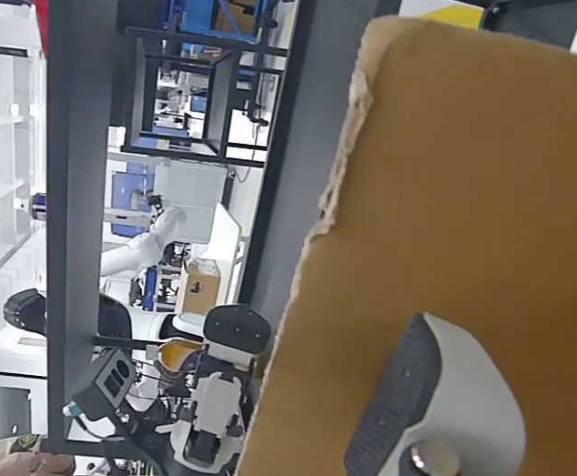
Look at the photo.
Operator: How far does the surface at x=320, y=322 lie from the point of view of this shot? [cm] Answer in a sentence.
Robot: The surface at x=320, y=322 appears at a camera distance of 12.3 centimeters.
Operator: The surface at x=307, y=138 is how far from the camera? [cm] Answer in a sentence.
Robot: The camera sees the surface at x=307, y=138 at a depth of 70.7 centimeters.
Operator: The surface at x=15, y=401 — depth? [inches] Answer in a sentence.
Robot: The distance between the lens and the surface at x=15, y=401 is 164.4 inches.
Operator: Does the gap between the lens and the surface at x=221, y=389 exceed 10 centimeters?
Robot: Yes.
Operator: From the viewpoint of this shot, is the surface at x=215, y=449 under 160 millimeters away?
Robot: No.
